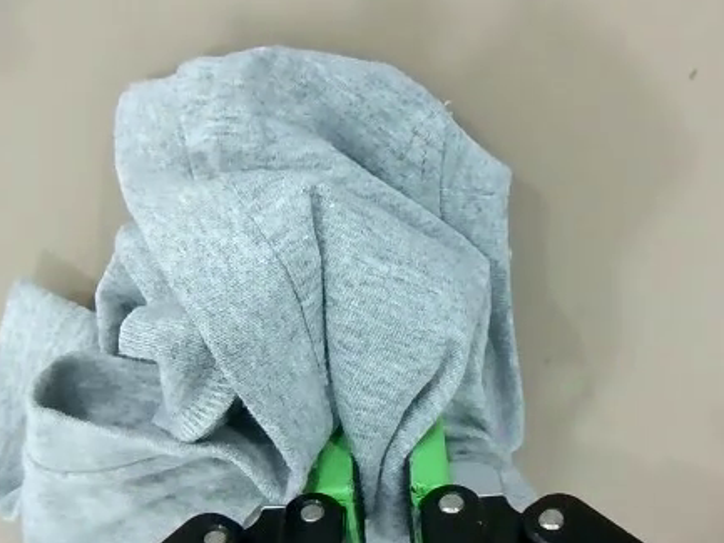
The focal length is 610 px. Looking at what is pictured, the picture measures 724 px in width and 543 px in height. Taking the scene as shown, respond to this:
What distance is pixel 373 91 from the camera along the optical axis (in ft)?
0.460

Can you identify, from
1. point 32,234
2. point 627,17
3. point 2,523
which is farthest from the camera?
point 2,523

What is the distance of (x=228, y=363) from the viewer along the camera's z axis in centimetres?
11.4

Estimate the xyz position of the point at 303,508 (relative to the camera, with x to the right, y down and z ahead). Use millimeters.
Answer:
(-11, 43, 104)

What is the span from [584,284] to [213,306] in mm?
112

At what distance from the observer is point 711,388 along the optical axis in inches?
7.20

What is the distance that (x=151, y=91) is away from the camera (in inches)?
5.41

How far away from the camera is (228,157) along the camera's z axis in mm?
129

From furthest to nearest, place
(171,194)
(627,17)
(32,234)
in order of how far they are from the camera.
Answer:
(32,234)
(627,17)
(171,194)

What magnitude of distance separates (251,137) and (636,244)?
4.53 inches

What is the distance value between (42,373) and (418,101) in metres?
0.111

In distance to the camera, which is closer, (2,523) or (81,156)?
(81,156)

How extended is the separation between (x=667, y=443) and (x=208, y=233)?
0.170 meters

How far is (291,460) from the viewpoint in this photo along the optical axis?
0.118 metres

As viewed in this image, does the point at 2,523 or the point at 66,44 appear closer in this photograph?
the point at 66,44

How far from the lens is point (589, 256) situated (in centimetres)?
17.1

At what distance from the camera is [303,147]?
129 millimetres

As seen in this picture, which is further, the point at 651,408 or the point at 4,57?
the point at 651,408

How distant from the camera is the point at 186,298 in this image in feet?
0.378

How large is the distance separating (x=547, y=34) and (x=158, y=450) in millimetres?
143

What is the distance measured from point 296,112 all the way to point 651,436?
15.7cm

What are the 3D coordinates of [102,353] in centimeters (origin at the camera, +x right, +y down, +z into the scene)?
(-6.2, 1.9, 13.6)

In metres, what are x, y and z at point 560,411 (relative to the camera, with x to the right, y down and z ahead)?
(0.064, 0.046, 0.187)
